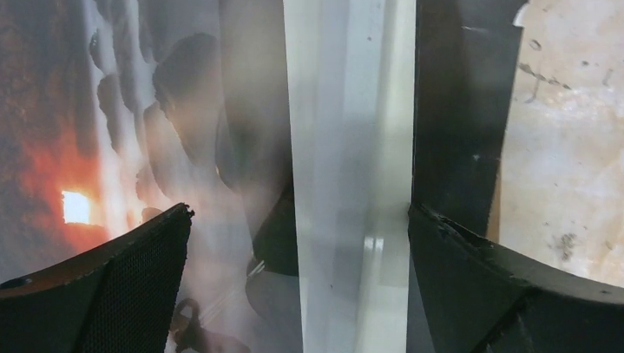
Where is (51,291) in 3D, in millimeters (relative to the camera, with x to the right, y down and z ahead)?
(-46, 21, 65)

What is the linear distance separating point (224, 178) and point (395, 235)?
0.082 metres

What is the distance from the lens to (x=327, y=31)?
5.66 inches

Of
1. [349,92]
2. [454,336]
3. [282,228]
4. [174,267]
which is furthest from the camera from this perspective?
[282,228]

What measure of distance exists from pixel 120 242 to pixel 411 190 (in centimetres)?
10.7

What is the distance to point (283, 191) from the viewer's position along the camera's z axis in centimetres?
17.0

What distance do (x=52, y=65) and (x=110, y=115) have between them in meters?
0.044

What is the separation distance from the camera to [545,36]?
0.410 ft

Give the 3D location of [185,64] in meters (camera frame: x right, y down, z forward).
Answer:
(-0.058, -0.051, 0.166)

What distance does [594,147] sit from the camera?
130mm

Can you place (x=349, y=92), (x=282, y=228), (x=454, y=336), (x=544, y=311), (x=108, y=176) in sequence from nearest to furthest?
(x=544, y=311) → (x=454, y=336) → (x=349, y=92) → (x=282, y=228) → (x=108, y=176)

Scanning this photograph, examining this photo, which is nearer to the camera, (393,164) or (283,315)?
(393,164)

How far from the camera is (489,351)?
8.6 cm

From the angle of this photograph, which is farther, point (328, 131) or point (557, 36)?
point (328, 131)

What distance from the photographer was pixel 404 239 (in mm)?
160

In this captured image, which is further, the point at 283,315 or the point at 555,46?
the point at 283,315

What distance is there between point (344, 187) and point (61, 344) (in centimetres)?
11.4

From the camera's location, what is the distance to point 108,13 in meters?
0.172

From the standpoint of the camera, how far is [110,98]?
7.29 inches

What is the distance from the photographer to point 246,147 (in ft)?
0.555

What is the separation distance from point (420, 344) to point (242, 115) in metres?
0.130

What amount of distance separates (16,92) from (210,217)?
0.139m

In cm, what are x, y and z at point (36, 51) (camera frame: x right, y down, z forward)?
(-14.8, -6.7, 19.2)
